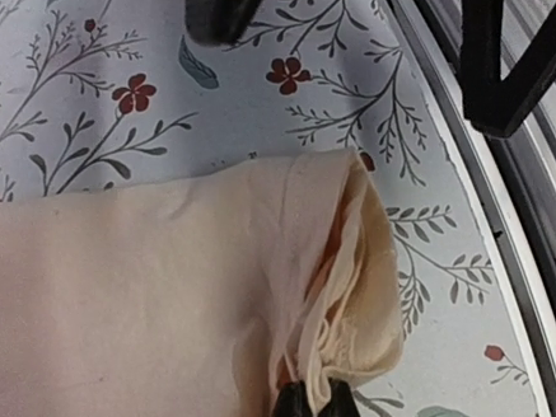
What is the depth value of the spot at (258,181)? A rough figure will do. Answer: 14 centimetres
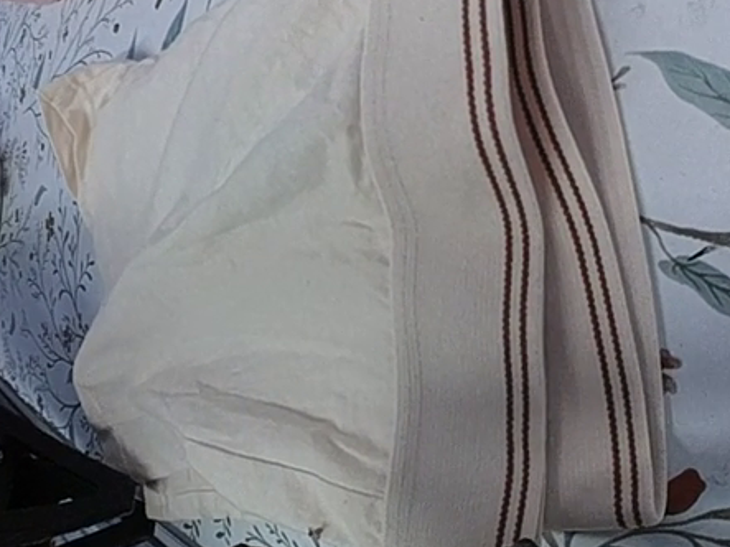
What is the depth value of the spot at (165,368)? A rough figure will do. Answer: 19 centimetres
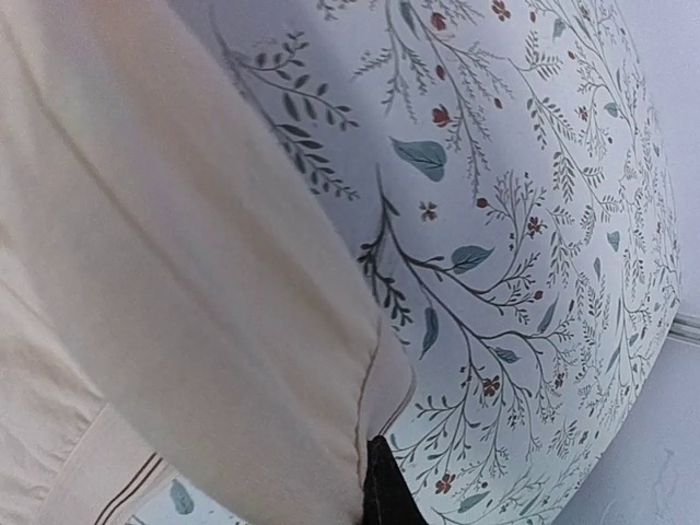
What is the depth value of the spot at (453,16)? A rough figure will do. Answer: 17 centimetres
